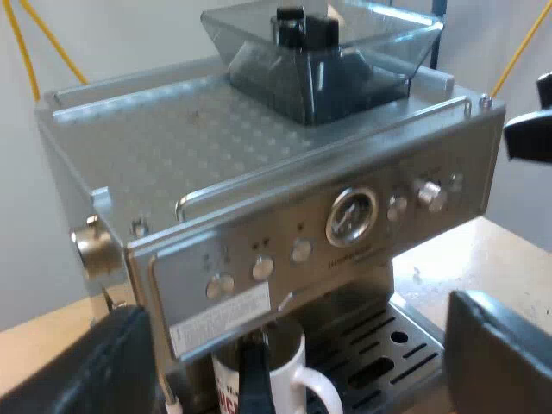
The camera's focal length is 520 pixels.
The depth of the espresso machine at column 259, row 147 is 36.0 cm.
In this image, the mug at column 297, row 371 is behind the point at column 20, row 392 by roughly 34.9 cm.
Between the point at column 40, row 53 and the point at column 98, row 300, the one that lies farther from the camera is the point at column 40, row 53.
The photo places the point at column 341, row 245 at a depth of 36.4 cm.
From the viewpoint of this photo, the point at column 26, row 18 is 77.5 cm away.
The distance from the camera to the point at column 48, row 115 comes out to 41.3 cm.
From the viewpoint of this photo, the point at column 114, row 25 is 83.7 cm away.
